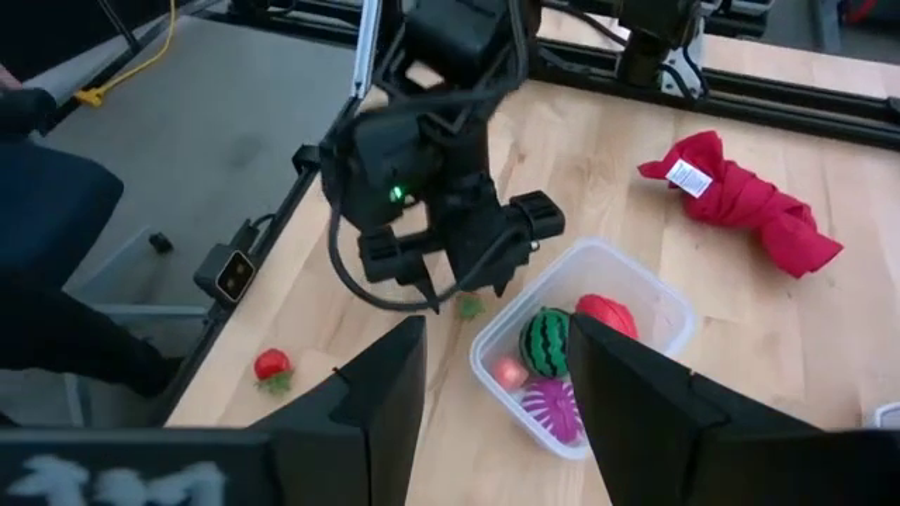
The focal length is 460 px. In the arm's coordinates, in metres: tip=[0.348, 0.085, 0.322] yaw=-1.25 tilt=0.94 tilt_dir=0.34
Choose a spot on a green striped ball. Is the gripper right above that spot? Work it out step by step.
Green striped ball: pixel (547, 342)
Where the gripper would land: (474, 492)
Offset right in the picture ≈ 0.066 m
Offset up in the picture ≈ 0.109 m
Picture right, in the arm's axes = (cos(yaw), sin(yaw)) = (cos(-1.25), sin(-1.25)) = (0.315, -0.949)
Picture up, in the arm's axes = (-sin(yaw), cos(yaw)) = (0.949, 0.315)
Move = offset right × picture right + offset up × picture up = 0.066 × (0.315, -0.949) + 0.109 × (0.949, 0.315) = (0.124, -0.028) m
Target = tip + move = (0.348, 0.085) + (0.124, -0.028) = (0.472, 0.057) m
Distance to move = √(0.124² + (-0.028)²) = 0.127 m
Lined up (within 0.02 m)? 0.127 ≥ 0.02, so no
